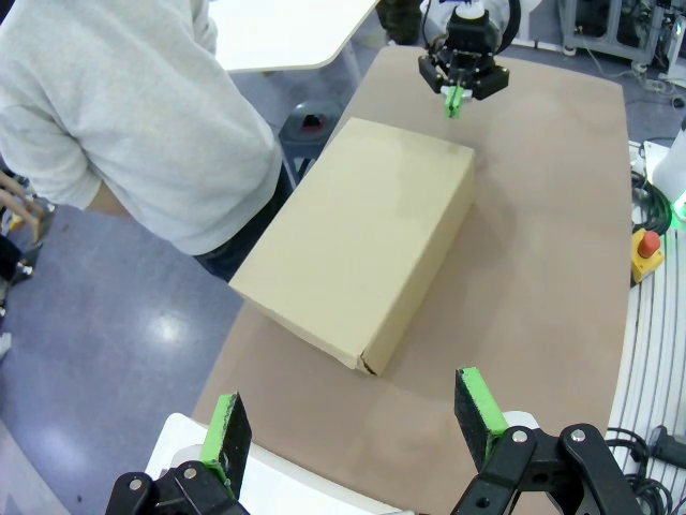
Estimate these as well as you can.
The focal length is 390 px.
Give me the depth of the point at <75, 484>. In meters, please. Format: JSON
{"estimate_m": 1.57}
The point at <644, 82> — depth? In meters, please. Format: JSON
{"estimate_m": 1.68}
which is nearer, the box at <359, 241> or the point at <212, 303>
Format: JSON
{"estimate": "box at <359, 241>"}
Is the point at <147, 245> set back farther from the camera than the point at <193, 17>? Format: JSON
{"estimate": true}
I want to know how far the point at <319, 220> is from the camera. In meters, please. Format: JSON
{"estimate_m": 0.53}
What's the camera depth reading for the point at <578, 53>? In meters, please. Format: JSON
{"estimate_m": 1.90}
